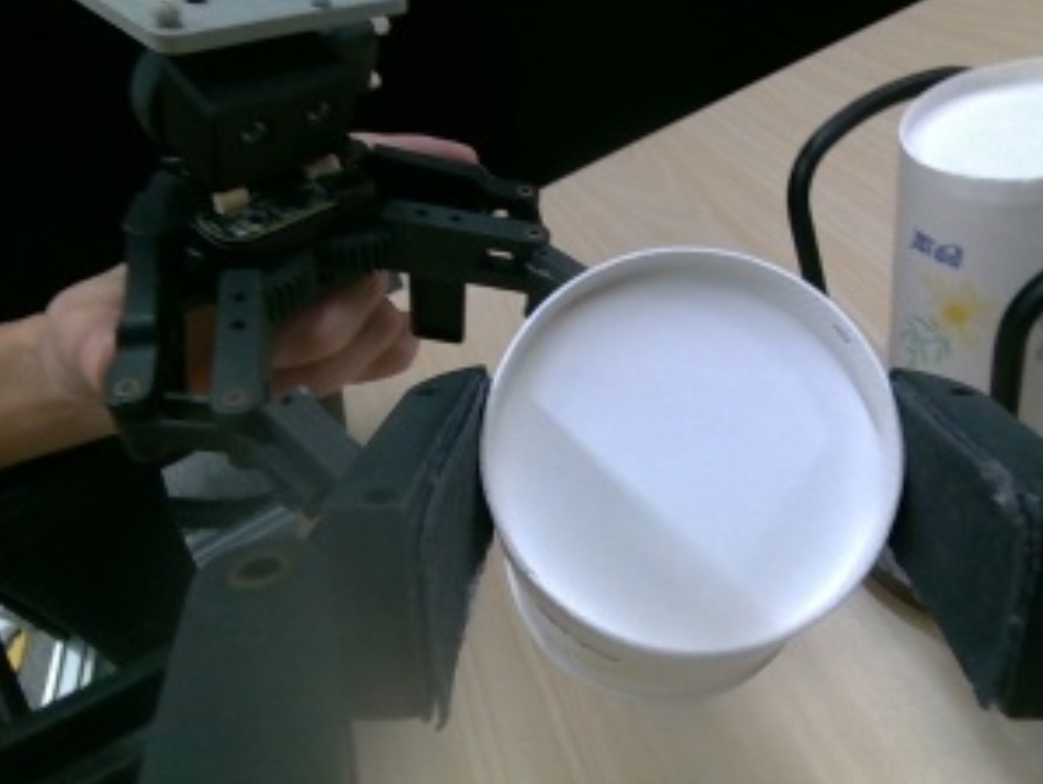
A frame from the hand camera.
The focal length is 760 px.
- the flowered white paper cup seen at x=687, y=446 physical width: 4.9 cm.
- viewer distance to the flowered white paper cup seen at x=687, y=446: 9.0 cm.
